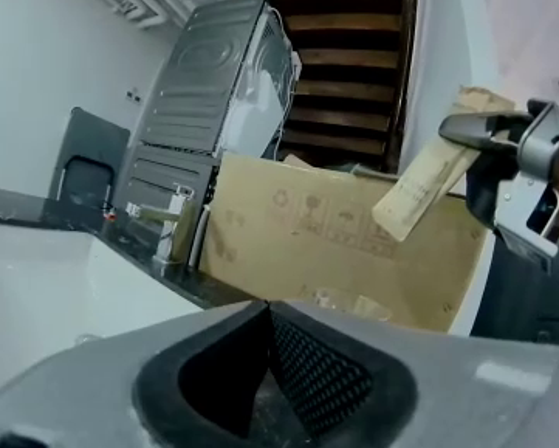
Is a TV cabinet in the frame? no
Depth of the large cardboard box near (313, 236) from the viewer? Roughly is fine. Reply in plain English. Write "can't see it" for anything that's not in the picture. The large cardboard box near (313, 236) has a depth from the camera of 0.41 m.
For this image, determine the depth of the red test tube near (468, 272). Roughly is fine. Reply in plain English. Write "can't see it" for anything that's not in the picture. can't see it
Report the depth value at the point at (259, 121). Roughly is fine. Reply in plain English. The distance between the lens and the point at (259, 121) is 0.96 m.
